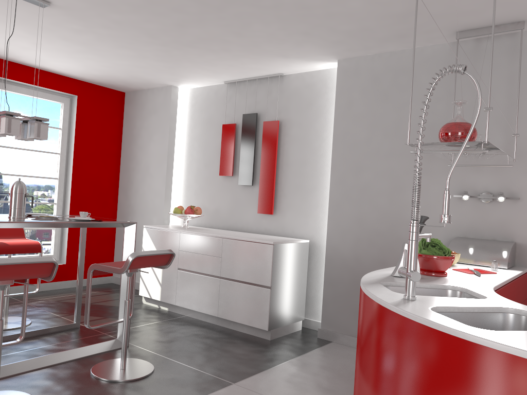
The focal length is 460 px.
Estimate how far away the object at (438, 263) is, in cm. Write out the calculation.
Edge pixels: (417, 257), (454, 259)
Actual size ≈ 20.5 cm
Size in the image = √((454 − 417)² + (259 − 257)²) = 37 px
Depth = focal length × actual size ÷ size in the image = 460 × 20.5 ÷ 37 = 254.9 cm
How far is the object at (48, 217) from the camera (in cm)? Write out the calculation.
Edge pixels: (32, 217), (60, 217)
Actual size ≈ 21.2 cm
Size in the image = 60 − 32 = 28 px
Depth = focal length × actual size ÷ size in the image = 460 × 21.2 ÷ 28 = 348.3 cm
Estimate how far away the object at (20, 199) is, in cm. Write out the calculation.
Edge pixels: (19, 178), (17, 220)
Actual size ≈ 30.7 cm
Size in the image = √((19 − 17)² + (220 − 178)²) = 42 px
Depth = focal length × actual size ÷ size in the image = 460 × 30.7 ÷ 42 = 336.2 cm
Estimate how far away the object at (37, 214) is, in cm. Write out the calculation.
Edge pixels: (25, 214), (52, 213)
Actual size ≈ 21.9 cm
Size in the image = √((52 − 25)² + (214 − 213)²) = 27 px
Depth = focal length × actual size ÷ size in the image = 460 × 21.9 ÷ 27 = 373.1 cm
